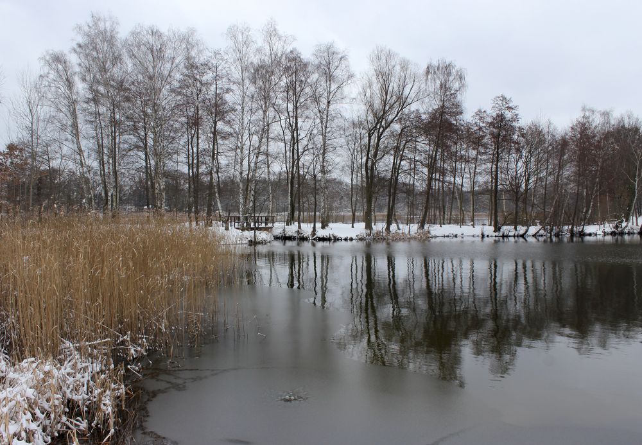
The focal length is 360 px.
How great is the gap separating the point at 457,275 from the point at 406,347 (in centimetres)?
701

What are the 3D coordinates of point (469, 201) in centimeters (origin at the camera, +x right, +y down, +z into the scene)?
(1794, -256, 4394)

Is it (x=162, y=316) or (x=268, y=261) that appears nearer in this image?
(x=162, y=316)

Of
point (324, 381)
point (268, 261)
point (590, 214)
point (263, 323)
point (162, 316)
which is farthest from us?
point (590, 214)

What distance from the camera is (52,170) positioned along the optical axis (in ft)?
111

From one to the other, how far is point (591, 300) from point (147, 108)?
2158 cm

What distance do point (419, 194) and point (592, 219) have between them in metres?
22.7

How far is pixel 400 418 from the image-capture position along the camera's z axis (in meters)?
3.48

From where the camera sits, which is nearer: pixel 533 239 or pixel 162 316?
pixel 162 316

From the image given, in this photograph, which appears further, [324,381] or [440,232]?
[440,232]

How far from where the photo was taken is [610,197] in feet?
124

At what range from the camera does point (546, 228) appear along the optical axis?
101ft

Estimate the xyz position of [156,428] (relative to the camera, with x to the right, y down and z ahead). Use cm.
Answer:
(-149, 186, 329)

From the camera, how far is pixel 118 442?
3.02 meters

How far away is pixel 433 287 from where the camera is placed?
962cm

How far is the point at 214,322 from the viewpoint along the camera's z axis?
636 centimetres

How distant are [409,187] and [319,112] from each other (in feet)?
33.5

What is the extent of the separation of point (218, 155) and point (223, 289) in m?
20.7

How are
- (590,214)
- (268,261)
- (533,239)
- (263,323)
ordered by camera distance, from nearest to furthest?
(263,323)
(268,261)
(533,239)
(590,214)

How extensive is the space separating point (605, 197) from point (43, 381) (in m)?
46.6

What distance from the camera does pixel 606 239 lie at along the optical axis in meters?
26.5

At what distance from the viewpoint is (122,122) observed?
70.1 ft

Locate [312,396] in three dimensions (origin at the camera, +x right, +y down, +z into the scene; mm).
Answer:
(-87, 1877, 3926)
